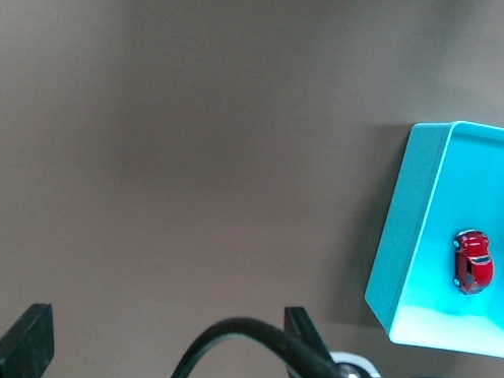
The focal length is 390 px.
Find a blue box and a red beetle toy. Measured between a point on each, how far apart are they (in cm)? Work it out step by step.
Blue box: at (407, 231), depth: about 51.7 cm
Red beetle toy: at (471, 261), depth: about 57.5 cm
Gap across the image: about 13.8 cm
Depth gap = 57.5 - 51.7 = 5.8 cm
Straight-line distance = sqrt(gap across the image^2 + depth gap^2) = sqrt(13.8^2 + 5.8^2) = 15.0 cm
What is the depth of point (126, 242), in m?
0.584
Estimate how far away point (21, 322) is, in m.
0.132
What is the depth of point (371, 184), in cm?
57.6
